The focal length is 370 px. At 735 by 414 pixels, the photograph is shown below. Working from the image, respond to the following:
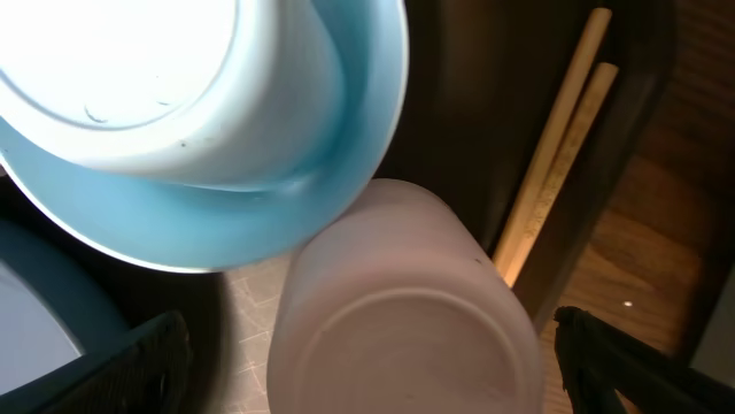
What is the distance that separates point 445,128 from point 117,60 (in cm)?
11.7

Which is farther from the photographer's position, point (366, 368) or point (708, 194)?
point (708, 194)

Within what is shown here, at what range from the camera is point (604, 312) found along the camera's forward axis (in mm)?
163

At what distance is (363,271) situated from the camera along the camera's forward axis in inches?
2.96

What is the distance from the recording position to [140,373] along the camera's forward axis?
7.8 centimetres

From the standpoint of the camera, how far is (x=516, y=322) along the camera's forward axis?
0.246ft

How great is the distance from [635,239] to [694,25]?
0.090 metres

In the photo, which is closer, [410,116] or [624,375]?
[624,375]

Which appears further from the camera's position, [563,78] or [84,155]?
[563,78]

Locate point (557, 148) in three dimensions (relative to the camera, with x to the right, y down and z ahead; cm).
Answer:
(7.8, -2.3, 14.9)

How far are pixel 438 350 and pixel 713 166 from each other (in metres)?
0.164

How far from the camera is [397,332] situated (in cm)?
7.3

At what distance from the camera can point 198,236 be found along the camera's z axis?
4.61 inches

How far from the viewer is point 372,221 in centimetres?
9.9

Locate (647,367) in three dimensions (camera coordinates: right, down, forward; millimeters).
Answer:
(49, 28, 64)

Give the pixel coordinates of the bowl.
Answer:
(231, 196)

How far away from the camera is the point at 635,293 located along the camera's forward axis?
0.162m

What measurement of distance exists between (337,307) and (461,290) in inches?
0.97
